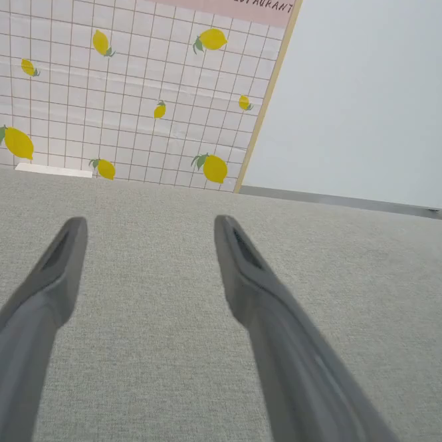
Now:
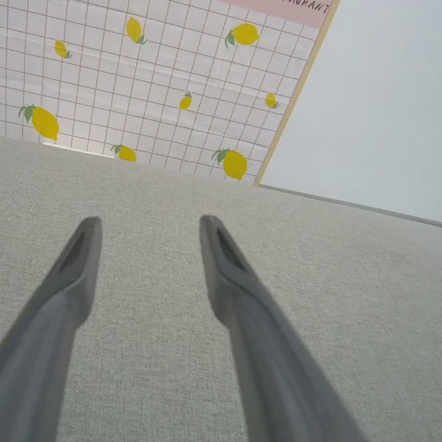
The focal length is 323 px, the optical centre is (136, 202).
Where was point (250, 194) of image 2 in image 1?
[228, 203]
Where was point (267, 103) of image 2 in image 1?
[241, 105]
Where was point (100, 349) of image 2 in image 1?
[74, 401]
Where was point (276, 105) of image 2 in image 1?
[250, 106]
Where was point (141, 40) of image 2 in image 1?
[109, 52]
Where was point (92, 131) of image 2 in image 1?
[68, 147]
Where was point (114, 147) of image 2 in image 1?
[92, 162]
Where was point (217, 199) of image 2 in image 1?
[194, 212]
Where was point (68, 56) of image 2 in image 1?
[36, 74]
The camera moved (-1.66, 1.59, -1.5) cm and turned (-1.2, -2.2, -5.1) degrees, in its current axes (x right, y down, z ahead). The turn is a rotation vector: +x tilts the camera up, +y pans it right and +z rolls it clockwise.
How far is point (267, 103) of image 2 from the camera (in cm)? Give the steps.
In image 1: (241, 105)
Lens distortion: small
Corrected for the turn = (241, 105) rotated by (1.2, 2.2, 5.1) degrees = (264, 107)
Parallax in y = 107 - 103 = 4 px, too small to triangulate
Depth by eye ~ 90.0 cm
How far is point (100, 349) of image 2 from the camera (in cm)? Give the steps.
In image 1: (74, 401)
Lens distortion: small
Corrected for the turn = (74, 401) rotated by (1.2, 2.2, 5.1) degrees = (71, 385)
Parallax in y = 385 - 349 = 36 px
Pixels from centre = 385 - 202 = 183 px
Depth = (focal length * move down - pixels from centre * move ahead) / parallax = (323 * 1.59 - 183 * (-1.5)) / 36 = (513.57 - (-274.5)) / 36 = 788.07 / 36 = 21.9 cm
